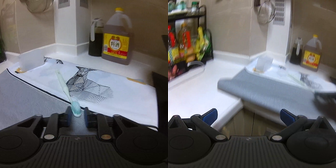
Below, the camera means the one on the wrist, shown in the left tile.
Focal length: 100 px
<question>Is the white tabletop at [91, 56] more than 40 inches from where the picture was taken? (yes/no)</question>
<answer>No.</answer>
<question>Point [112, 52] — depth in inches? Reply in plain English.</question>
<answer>Relative to the camera, point [112, 52] sits at a depth of 15.8 inches.</answer>
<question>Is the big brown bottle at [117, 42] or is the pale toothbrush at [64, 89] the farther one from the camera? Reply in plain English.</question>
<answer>Of the big brown bottle at [117, 42] and the pale toothbrush at [64, 89], the more remote from the camera is the big brown bottle.</answer>
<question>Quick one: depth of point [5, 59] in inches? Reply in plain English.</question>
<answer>Point [5, 59] lies at roughly 19.2 inches from the camera.</answer>
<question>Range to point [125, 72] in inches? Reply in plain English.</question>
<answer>The photo places point [125, 72] at a depth of 13.4 inches.</answer>
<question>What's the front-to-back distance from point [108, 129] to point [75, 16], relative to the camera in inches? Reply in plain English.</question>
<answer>Along the optical axis, point [75, 16] is offset behind point [108, 129] by 12.2 inches.</answer>
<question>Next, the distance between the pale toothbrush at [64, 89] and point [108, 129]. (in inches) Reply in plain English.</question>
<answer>The pale toothbrush at [64, 89] and point [108, 129] sit about 6.8 inches from each other.</answer>
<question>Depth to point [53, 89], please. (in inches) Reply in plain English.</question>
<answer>The range from the camera to point [53, 89] is 8.9 inches.</answer>
